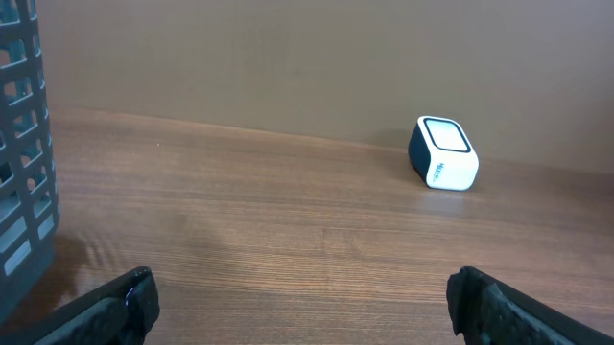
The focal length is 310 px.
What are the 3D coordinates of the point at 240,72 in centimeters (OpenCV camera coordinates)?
(-12.4, -18.5, 57.1)

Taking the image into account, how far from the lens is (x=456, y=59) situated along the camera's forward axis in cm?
57.5

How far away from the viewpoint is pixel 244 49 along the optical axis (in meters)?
0.550

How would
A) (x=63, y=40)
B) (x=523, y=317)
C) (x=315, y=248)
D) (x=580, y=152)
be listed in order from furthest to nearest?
(x=580, y=152), (x=63, y=40), (x=315, y=248), (x=523, y=317)

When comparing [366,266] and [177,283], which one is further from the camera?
[366,266]

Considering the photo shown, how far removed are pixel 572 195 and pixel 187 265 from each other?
701 millimetres

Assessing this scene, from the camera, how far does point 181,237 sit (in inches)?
13.59

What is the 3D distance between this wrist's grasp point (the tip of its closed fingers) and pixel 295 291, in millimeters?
226

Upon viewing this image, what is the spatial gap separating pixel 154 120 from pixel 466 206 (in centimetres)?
57.6

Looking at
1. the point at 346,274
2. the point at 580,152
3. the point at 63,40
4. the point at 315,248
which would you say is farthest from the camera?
the point at 580,152

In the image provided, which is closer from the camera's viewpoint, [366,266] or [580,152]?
[366,266]

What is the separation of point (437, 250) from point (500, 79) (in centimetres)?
40.5

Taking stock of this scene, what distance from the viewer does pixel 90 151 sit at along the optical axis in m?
0.466

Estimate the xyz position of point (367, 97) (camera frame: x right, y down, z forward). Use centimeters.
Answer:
(11.6, -14.8, 60.6)

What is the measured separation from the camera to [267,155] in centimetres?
54.0

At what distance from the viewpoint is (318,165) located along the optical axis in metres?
0.541

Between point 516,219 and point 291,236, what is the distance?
36.7 centimetres

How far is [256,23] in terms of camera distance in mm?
529

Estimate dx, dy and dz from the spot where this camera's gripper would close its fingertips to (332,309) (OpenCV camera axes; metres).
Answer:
(0.024, 0.096, 0.201)

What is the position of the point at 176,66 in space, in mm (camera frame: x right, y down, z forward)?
(-239, -193, 560)

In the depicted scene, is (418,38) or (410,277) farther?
(418,38)

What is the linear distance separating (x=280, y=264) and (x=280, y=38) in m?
0.393

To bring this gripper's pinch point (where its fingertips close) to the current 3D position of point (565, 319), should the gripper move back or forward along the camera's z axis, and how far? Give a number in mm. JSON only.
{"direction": "back", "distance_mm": 33}

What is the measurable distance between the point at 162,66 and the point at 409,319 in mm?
556

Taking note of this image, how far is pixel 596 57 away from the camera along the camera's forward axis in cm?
58.3

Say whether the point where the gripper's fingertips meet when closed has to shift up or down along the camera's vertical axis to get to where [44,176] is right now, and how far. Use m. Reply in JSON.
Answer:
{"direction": "up", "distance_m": 0.031}

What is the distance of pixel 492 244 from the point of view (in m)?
0.421
